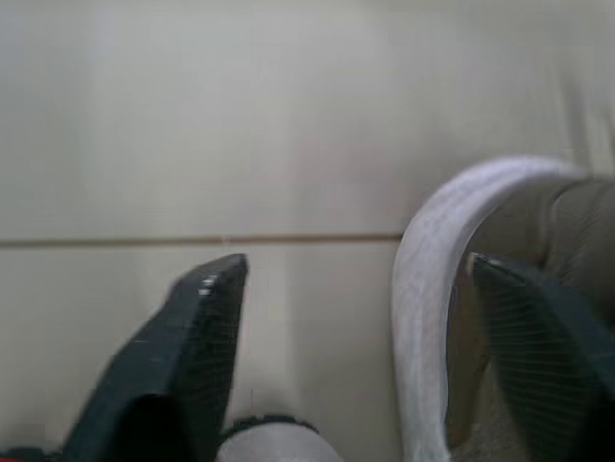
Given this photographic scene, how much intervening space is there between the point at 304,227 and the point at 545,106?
5.09 inches

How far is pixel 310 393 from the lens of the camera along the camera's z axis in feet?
0.54

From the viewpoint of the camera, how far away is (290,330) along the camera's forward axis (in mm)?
170

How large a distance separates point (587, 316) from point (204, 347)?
64mm

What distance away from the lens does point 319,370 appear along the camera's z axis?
16.6 cm

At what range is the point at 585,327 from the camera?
6.7 centimetres

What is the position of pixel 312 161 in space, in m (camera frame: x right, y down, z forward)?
(0.002, -0.030, 0.185)

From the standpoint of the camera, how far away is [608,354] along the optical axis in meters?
0.06

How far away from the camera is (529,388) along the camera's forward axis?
7.5 cm

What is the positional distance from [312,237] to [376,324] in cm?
4.4

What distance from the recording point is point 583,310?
0.230 ft

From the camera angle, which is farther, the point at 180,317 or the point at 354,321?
the point at 354,321

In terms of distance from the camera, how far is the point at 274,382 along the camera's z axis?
165mm

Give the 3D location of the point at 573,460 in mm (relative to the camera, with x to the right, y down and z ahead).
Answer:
(41, 35, 63)

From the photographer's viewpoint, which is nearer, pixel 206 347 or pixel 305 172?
pixel 206 347

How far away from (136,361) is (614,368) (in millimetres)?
70

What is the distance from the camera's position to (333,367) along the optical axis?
0.17 m

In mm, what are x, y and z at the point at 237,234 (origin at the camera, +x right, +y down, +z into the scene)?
(-29, 1, 178)

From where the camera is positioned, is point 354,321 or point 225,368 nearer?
point 225,368

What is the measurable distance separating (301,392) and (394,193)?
0.09 m

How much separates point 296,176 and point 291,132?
20 mm

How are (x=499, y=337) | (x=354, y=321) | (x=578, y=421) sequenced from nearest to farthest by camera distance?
(x=578, y=421), (x=499, y=337), (x=354, y=321)

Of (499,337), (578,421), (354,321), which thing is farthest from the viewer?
(354,321)
